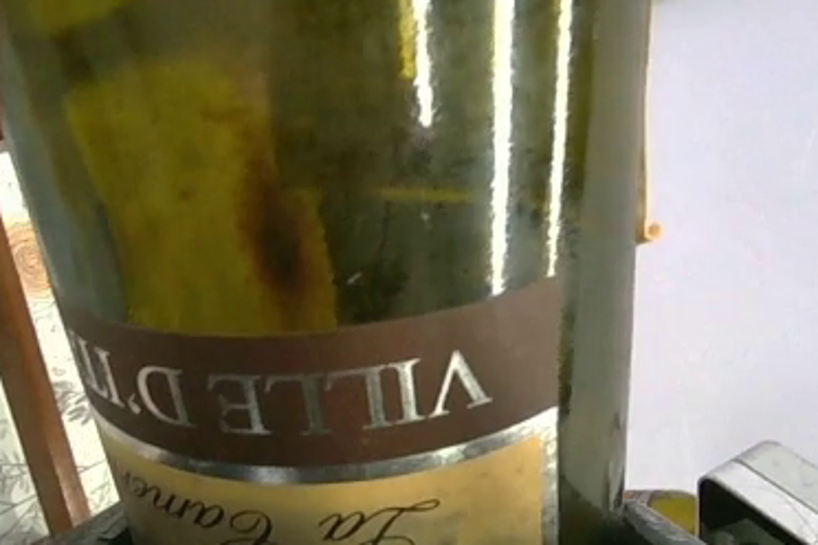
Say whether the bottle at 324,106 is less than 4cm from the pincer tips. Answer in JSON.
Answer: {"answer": false}
